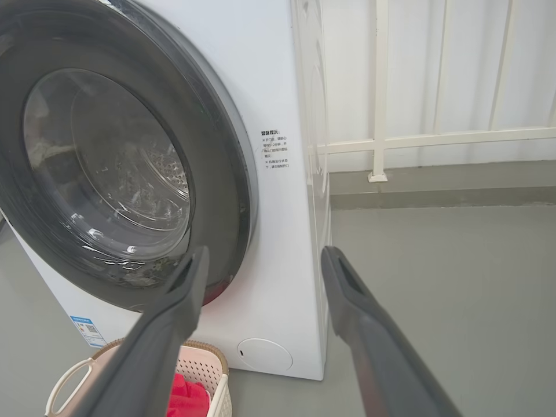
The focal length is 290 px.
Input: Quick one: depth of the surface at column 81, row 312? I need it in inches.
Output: 22.3 in
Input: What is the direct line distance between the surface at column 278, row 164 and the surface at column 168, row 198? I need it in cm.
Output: 20.1 cm
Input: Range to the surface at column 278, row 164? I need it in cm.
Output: 33.2 cm
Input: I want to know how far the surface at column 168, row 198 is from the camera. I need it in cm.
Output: 43.1 cm
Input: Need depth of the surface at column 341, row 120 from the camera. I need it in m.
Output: 1.078 m
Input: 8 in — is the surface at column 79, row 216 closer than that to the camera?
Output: No
